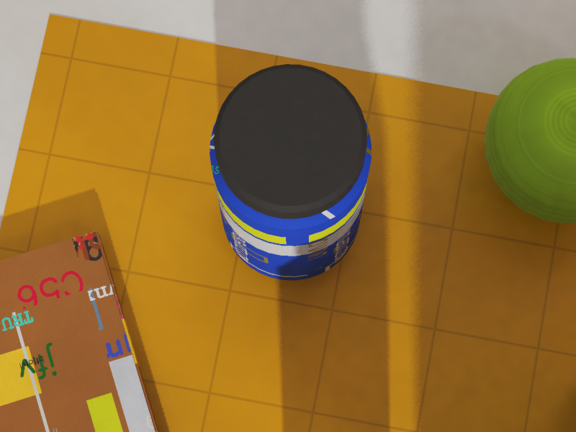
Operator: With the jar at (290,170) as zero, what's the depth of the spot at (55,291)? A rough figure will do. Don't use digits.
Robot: twelve centimetres
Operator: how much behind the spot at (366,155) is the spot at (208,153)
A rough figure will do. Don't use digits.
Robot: twelve centimetres
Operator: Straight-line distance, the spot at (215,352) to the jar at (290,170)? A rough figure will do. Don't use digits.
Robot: fifteen centimetres
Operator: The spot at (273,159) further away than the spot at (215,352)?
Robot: nope
